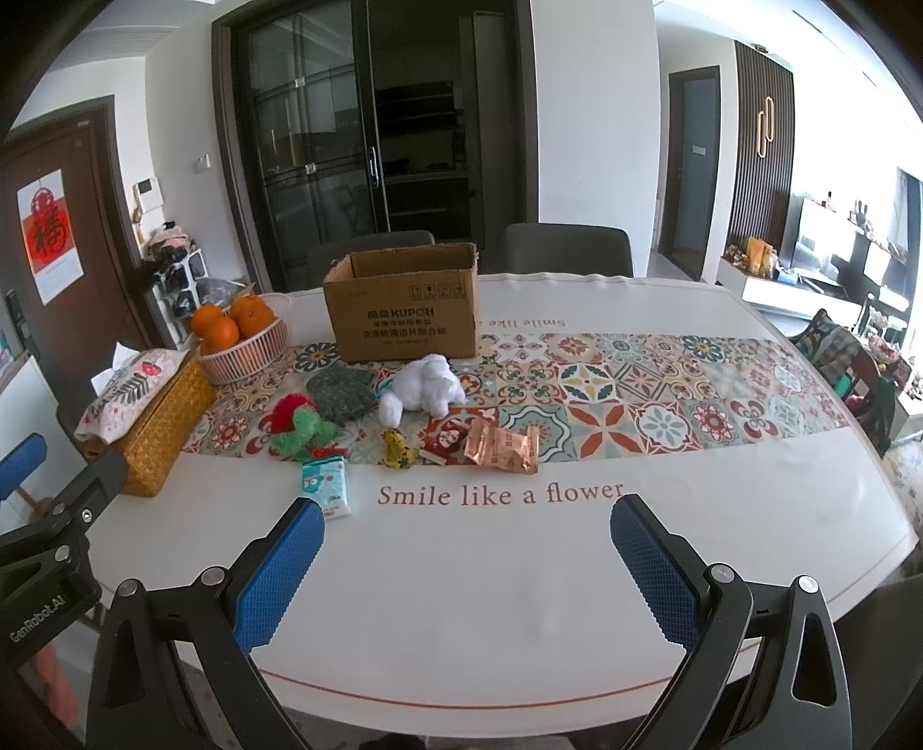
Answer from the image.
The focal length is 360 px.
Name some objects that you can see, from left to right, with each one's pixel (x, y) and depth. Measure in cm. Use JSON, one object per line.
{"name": "orange fruit", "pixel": [206, 315], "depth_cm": 59.2}
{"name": "orange fruit", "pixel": [223, 333], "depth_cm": 51.7}
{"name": "orange fruit", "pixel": [240, 304], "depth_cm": 57.7}
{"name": "pink plastic basket", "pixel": [251, 356], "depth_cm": 56.4}
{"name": "orange fruit", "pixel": [254, 319], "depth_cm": 54.6}
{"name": "green red plush toy", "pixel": [296, 428], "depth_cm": 40.5}
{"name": "dark gray chair", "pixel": [323, 257], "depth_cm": 86.5}
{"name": "blue tissue packet", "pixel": [324, 480], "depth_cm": 36.8}
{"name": "dark green plush toy", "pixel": [340, 394], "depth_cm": 47.9}
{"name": "yellow toy", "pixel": [398, 454], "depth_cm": 41.0}
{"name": "cardboard box", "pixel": [411, 303], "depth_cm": 51.0}
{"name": "white plush toy", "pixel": [428, 383], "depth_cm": 45.5}
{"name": "brown snack packet", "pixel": [487, 445], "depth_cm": 40.2}
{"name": "dark gray chair", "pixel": [582, 250], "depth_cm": 86.8}

